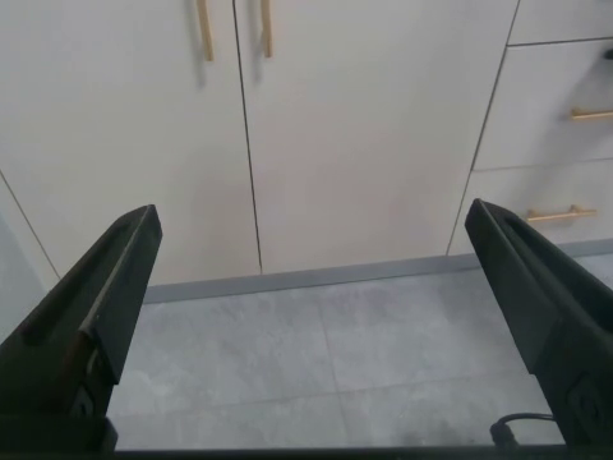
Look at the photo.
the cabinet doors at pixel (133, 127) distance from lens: 60.2 cm
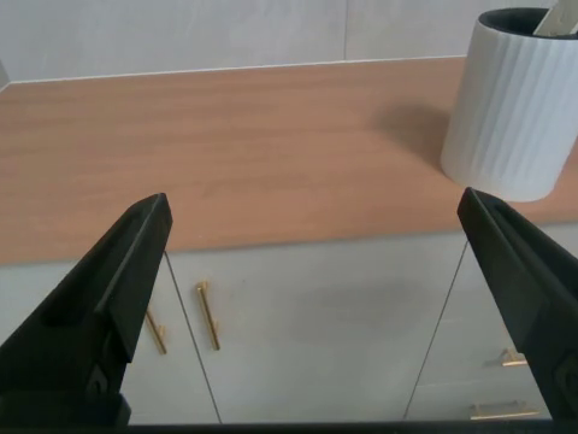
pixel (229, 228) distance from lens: 46.5 cm
